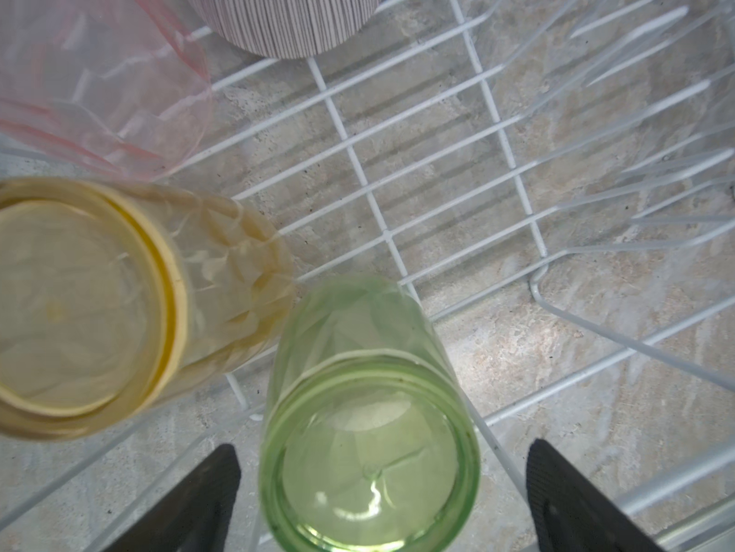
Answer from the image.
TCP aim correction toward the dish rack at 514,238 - Right by 9.1 centimeters, up by 2.2 centimeters
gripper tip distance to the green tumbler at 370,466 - 0.9 centimeters
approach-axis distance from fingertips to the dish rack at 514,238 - 12.8 centimeters
